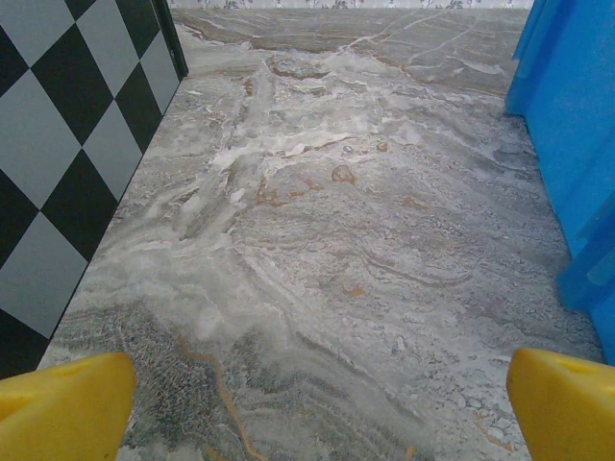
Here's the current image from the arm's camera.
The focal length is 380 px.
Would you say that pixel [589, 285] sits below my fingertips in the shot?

no

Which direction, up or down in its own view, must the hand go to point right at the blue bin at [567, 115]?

up

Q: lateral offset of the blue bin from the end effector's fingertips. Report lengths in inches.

4.8 inches right

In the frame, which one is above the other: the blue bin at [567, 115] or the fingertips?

the blue bin at [567, 115]

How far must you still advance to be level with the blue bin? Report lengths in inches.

~4.8 inches

